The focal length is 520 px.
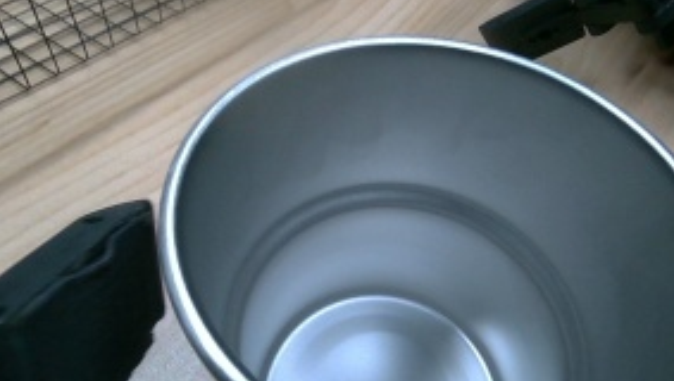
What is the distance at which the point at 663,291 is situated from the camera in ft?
0.258

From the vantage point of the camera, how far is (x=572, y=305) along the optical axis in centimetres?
10.3

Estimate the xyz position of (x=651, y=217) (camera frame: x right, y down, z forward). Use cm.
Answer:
(5.2, 0.5, 8.4)

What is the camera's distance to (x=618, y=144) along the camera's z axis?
88 mm

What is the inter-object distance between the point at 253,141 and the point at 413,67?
34 millimetres

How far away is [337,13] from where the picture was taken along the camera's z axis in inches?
10.28

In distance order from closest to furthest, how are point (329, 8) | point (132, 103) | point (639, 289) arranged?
point (639, 289) → point (132, 103) → point (329, 8)

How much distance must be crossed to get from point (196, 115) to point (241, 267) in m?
0.125

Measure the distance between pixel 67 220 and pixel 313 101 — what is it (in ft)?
0.370

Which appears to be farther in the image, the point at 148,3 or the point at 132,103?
the point at 148,3

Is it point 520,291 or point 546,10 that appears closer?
point 520,291

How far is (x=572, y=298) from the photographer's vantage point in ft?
0.336

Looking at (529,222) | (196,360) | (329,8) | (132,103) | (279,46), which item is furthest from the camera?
(329,8)

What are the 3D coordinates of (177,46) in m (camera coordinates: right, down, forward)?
(-0.072, -0.065, 0.233)

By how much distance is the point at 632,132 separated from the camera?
0.085 m

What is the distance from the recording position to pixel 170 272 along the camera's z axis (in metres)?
0.057

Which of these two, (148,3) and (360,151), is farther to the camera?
(148,3)

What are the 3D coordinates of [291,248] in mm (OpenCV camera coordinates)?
(-10, 13, 118)

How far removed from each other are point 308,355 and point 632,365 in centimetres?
7.9

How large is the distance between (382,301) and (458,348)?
0.076 ft

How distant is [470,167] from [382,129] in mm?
21

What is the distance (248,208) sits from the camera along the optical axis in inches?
3.78

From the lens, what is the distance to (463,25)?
0.261m
